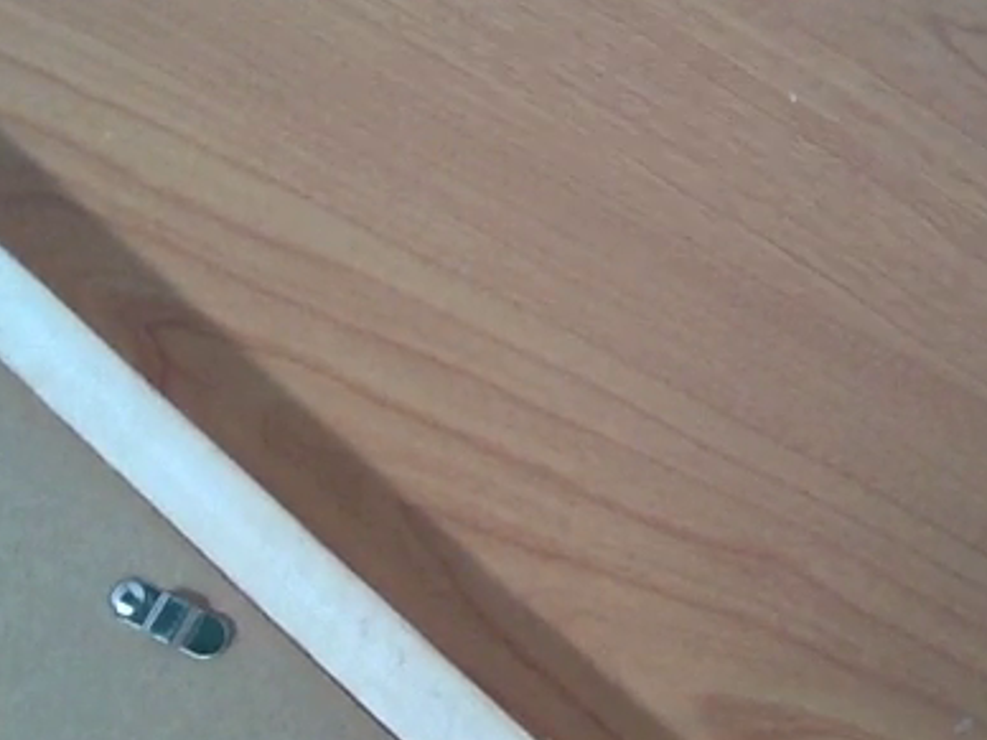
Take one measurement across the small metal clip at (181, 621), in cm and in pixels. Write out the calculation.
Physical span: about 2.5 cm
Edges: (113, 587), (227, 644)
Apparent span = sqrt((227 - 113)^2 + (644 - 587)^2) = 127 px
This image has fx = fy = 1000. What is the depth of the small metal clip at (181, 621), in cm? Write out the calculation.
Distance = focal length * physical span / apparent span = 1000 * 2.5 / 127 = 19.7 cm
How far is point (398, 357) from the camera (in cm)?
20.5
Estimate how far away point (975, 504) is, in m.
0.206
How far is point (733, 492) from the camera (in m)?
0.202
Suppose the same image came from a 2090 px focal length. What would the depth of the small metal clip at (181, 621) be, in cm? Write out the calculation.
Distance = focal length * physical span / apparent span = 2090 * 2.5 / 127 = 41.1 cm
